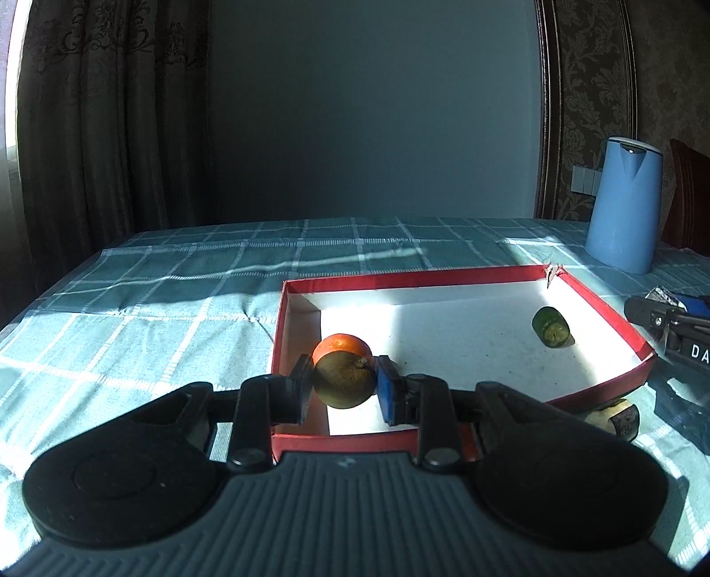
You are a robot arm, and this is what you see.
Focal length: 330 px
Operator: Estimate the real-world distance between pixel (118, 366) and pixel (303, 38). Use cm. Leave out the unit.
Robot: 120
Operator: Estimate the real-world distance between pixel (443, 10) and pixel (570, 315). Use cm. Leave out the unit.
Robot: 111
Operator: Estimate the real-world distance between pixel (127, 175) and pixel (417, 294). Use cm. Leave out the unit.
Robot: 92
Operator: Find the depth of pixel (127, 175). Use cm. Leave out the unit.
Robot: 79
Operator: What's the distance to pixel (417, 294) from the camera position? Use cm. Leave out the unit.
Robot: 34
Operator: Work out which of pixel (118, 366) and pixel (463, 319) is closer to the camera.
Robot: pixel (118, 366)
Operator: Need depth of pixel (570, 315) from the camera. Use cm. Leave out the unit.
Robot: 30
Operator: From where this photo was taken, how far away is pixel (443, 10)? Use cm. Leave out the unit.
Robot: 82
